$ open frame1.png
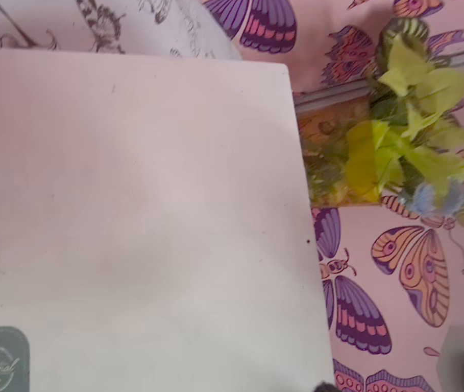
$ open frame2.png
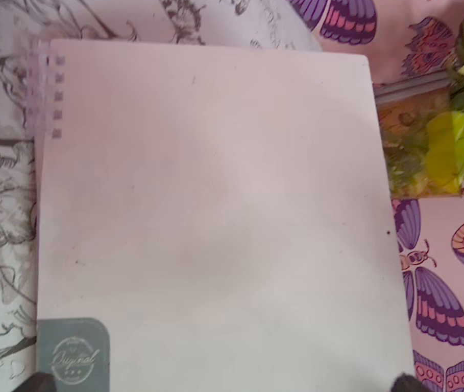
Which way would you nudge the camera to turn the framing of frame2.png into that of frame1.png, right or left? right
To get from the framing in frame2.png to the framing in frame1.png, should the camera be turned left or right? right
